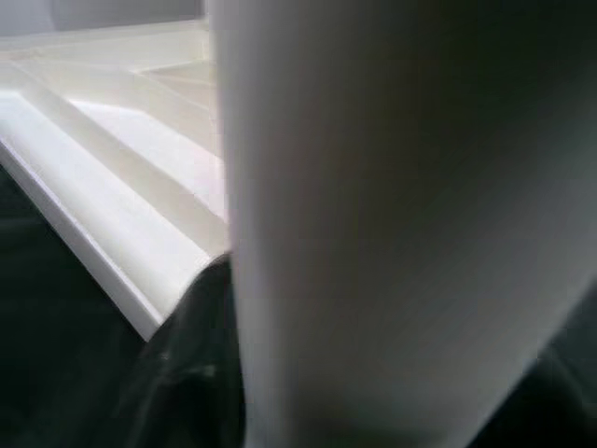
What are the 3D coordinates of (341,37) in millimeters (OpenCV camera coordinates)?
(8, -33, 69)

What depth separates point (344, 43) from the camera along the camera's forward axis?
68mm

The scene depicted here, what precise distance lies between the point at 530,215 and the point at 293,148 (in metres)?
0.054

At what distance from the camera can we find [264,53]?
0.086m

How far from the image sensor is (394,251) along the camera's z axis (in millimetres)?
70

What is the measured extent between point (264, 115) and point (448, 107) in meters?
0.041

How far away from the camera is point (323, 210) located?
6.9cm

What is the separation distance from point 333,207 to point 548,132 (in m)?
0.044

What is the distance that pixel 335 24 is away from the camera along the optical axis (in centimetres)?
7.0

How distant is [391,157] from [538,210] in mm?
40

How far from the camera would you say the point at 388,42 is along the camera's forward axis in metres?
0.070

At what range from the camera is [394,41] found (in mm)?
70

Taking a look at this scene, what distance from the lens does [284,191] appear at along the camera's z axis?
2.78 inches

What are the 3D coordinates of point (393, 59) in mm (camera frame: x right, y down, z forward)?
(17, -28, 67)

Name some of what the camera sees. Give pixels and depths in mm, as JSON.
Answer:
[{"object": "leg", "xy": [374, 232], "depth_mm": 69}]
